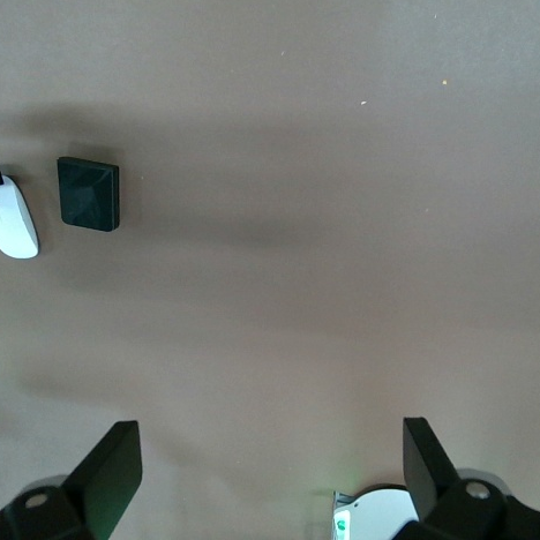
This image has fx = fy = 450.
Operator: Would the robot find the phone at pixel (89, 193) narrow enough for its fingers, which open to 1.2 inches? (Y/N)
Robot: N
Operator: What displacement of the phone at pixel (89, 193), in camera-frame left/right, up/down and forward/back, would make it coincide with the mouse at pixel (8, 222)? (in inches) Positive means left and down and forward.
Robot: (+4.6, +1.3, +1.1)
